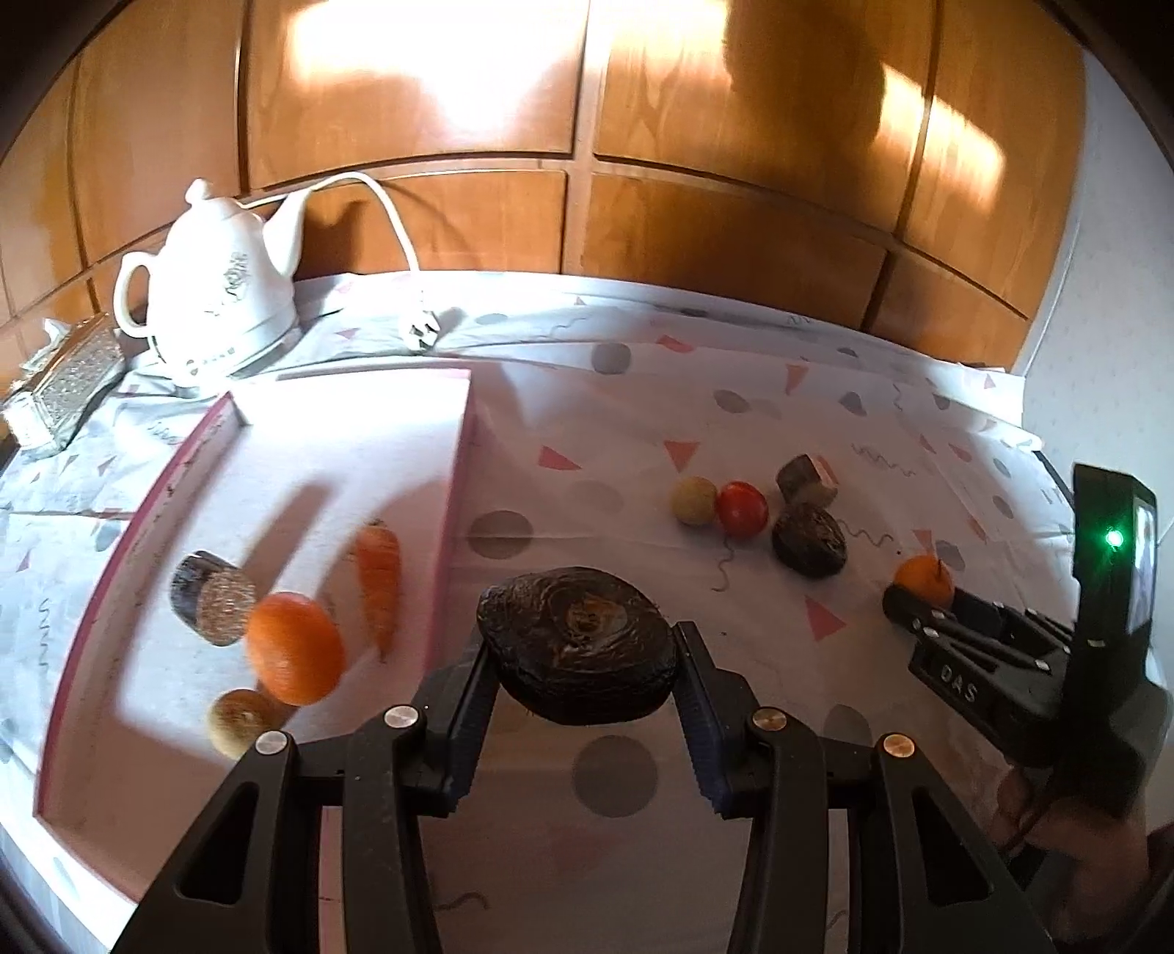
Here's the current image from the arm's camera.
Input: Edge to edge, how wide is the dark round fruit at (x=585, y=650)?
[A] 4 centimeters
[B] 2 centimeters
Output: A
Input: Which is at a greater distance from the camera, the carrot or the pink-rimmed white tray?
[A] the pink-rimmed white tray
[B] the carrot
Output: A
